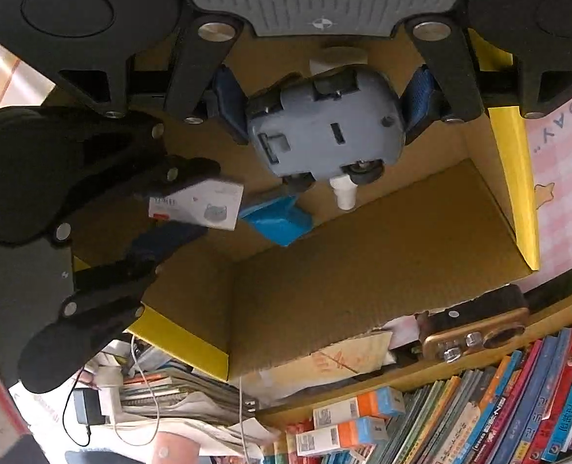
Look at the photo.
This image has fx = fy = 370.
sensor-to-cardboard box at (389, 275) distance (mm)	235
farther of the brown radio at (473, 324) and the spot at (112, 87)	brown radio at (473, 324)
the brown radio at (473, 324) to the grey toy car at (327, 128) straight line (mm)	330
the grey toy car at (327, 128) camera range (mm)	118
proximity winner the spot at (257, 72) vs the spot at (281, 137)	spot at (281, 137)
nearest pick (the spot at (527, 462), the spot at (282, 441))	spot at (527, 462)
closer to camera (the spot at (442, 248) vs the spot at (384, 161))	spot at (384, 161)
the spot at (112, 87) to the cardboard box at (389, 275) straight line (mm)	204
